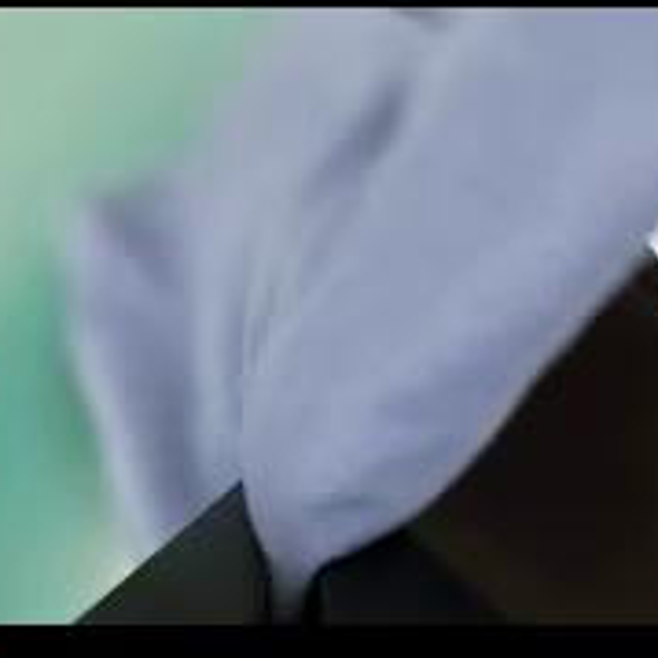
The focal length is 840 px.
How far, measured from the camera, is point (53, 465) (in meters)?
0.439

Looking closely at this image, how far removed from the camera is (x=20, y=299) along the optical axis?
1.466 ft

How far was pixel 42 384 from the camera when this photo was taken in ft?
1.453

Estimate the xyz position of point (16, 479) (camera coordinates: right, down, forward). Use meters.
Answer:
(-0.169, 0.082, 0.440)

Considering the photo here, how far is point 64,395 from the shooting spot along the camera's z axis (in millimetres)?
440

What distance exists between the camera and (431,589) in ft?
0.372

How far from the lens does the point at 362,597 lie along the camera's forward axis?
0.121 metres

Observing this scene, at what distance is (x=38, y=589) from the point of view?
0.434 meters

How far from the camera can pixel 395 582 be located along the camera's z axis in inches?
4.62

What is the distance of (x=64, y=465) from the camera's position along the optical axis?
43.8 cm
